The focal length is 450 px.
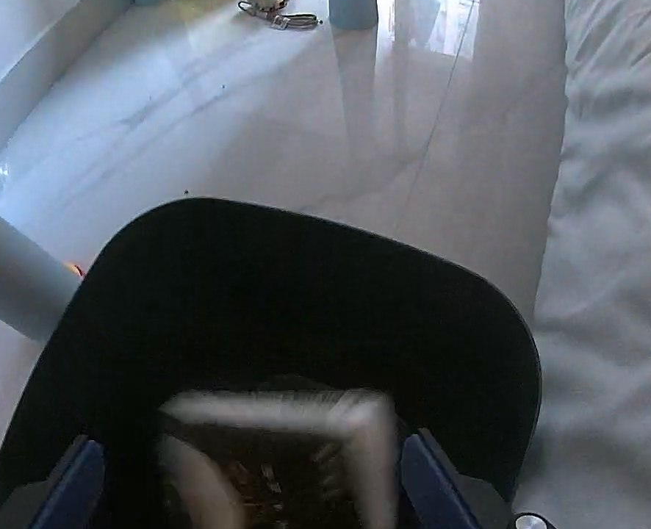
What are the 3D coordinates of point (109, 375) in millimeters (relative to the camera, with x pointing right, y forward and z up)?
(-122, 229, -62)

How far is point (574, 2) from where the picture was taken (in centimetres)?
37.2

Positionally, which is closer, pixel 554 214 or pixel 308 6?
pixel 554 214

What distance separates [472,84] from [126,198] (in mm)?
543

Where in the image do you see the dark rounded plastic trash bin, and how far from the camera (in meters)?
[121, 289], 0.218 meters

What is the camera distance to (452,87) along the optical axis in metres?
0.637

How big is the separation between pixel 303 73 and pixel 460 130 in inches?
9.91

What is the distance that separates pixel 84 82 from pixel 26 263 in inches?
24.32

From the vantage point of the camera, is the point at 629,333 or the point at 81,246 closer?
the point at 629,333

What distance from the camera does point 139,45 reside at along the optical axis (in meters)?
0.741

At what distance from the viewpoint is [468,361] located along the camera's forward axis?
0.216m

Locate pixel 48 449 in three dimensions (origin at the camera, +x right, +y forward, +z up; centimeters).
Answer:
(-14.3, 18.9, -9.5)

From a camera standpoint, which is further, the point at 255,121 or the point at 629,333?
the point at 255,121

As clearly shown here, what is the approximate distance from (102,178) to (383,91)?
1.419 feet

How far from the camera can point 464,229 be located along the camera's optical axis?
1.729 feet

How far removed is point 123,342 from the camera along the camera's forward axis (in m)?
0.234

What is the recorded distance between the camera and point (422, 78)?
64.6cm

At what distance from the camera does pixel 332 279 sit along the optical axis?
235 mm
